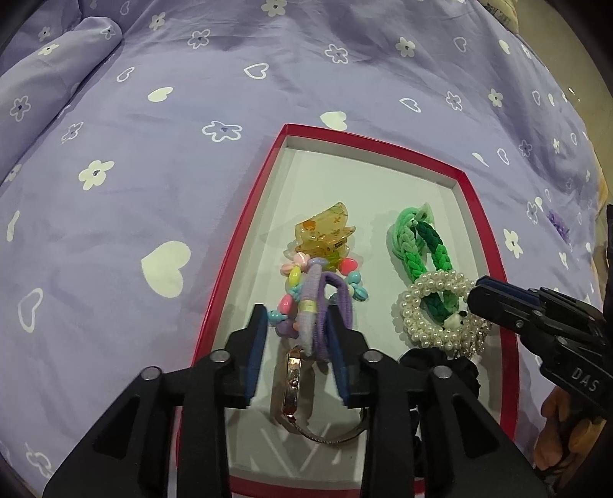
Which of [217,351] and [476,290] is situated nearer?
[217,351]

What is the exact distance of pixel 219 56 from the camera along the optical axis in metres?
0.26

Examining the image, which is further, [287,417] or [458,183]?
[458,183]

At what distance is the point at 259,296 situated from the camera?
144 mm

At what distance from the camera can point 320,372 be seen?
0.12 m

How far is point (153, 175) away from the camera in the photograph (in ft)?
0.57

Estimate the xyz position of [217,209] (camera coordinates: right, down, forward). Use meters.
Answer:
(-0.059, -0.032, 0.168)

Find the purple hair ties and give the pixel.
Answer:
(322, 306)

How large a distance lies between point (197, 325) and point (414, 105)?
0.40 m

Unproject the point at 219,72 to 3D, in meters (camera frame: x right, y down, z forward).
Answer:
(-0.112, -0.262, 0.258)

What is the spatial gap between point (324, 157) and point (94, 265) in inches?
9.02

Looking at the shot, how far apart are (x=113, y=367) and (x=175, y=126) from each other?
233 mm

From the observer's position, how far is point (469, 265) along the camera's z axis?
0.576ft

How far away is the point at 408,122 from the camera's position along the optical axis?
270 mm

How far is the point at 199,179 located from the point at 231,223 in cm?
5.4

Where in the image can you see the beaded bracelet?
(287, 302)

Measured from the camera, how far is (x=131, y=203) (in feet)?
0.51

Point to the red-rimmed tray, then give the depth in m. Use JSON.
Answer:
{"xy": [464, 179], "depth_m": 0.210}

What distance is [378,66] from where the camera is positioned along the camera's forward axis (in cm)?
29.6

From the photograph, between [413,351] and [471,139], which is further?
[471,139]
